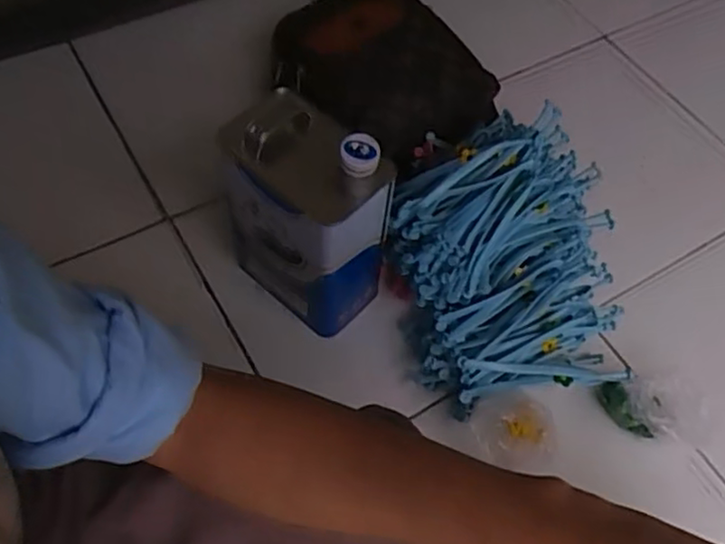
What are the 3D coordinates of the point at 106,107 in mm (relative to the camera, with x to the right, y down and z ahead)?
(-368, -237, 964)

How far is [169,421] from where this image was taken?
1.041 feet

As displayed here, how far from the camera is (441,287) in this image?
75.7cm

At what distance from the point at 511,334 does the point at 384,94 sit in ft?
1.114

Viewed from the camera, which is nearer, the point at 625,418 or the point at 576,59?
the point at 625,418

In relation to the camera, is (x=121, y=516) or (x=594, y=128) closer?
(x=121, y=516)

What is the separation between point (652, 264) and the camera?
906mm

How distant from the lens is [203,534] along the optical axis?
37.8 centimetres

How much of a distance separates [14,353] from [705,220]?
3.110 ft

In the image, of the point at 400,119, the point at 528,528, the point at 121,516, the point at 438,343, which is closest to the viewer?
the point at 528,528

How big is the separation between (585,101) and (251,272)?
1.981 ft

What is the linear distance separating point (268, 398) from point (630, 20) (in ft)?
3.350

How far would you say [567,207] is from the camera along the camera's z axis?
77.1 cm

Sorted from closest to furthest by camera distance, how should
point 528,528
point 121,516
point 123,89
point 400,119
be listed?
point 528,528 → point 121,516 → point 400,119 → point 123,89

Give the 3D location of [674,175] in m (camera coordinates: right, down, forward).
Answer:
(0.470, -0.145, 1.010)

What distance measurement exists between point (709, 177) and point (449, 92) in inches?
17.32

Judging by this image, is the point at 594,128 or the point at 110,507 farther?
the point at 594,128

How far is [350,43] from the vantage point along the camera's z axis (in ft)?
2.751

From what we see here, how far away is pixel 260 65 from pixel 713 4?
811 millimetres

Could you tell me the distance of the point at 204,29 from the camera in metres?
1.057

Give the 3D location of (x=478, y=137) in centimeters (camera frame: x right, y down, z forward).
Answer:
(13.5, -15.6, 77.9)

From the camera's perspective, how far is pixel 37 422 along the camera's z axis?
28.9 cm

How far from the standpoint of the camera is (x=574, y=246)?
2.529 feet
